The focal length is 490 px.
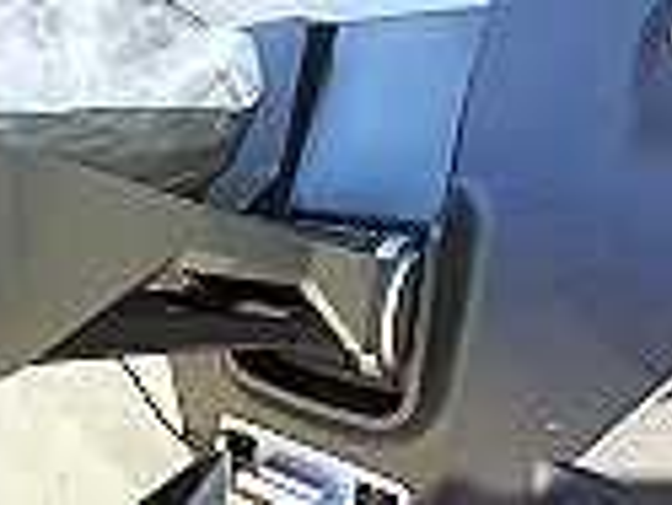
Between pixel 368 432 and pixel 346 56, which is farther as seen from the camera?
pixel 346 56

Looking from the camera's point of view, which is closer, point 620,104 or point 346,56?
point 620,104

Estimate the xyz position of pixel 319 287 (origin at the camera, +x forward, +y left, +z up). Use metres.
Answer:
(0.304, 0.010, -0.022)

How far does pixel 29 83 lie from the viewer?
28.0 cm

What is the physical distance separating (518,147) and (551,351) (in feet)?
0.55

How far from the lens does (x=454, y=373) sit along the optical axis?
417 mm

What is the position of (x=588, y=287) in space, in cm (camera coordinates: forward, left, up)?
(38.3, -19.5, -2.7)

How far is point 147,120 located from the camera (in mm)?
316

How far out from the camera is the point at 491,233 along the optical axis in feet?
1.34

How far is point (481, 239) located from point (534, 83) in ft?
0.45

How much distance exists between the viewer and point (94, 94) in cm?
29.5

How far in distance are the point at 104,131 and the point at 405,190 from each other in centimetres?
26.1

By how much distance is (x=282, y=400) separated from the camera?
496 millimetres

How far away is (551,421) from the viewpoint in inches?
15.22

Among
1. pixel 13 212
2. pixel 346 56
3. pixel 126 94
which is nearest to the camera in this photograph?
pixel 13 212

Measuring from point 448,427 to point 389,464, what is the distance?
0.07 meters

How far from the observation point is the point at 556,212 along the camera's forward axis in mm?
393

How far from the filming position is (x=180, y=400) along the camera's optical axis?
1.906 feet

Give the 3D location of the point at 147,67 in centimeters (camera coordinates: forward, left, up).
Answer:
(32.0, 12.6, 12.5)

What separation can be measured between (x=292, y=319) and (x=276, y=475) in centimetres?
28.4

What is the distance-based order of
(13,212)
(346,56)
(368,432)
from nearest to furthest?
1. (13,212)
2. (368,432)
3. (346,56)

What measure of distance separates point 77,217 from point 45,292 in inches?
1.02

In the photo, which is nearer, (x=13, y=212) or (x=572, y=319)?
(x=13, y=212)
